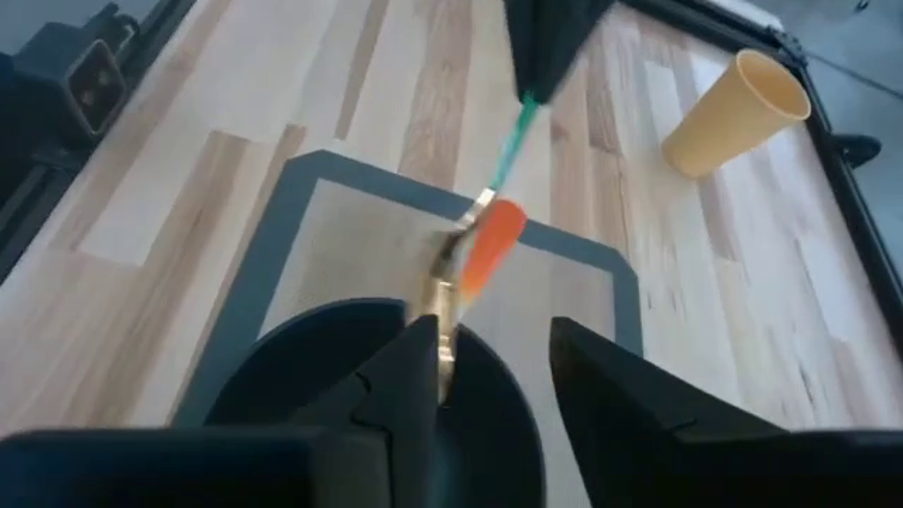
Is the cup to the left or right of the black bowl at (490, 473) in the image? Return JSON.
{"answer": "right"}
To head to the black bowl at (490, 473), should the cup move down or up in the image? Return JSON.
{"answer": "down"}
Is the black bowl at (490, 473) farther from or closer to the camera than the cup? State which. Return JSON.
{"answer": "closer"}
